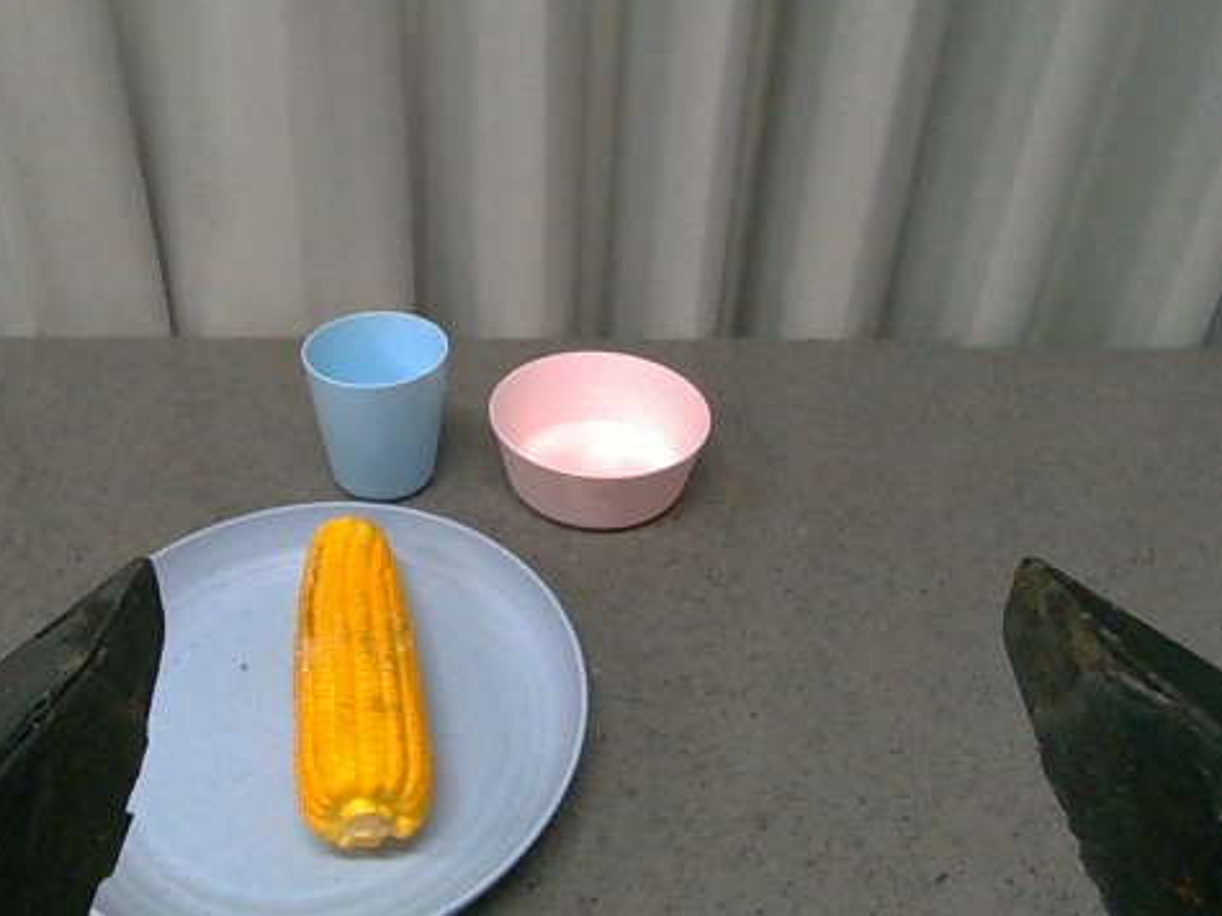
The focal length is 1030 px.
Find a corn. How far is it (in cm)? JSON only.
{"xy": [361, 677], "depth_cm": 38.8}
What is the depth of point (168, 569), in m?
0.48
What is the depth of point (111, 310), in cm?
71.0
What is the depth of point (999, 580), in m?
0.50
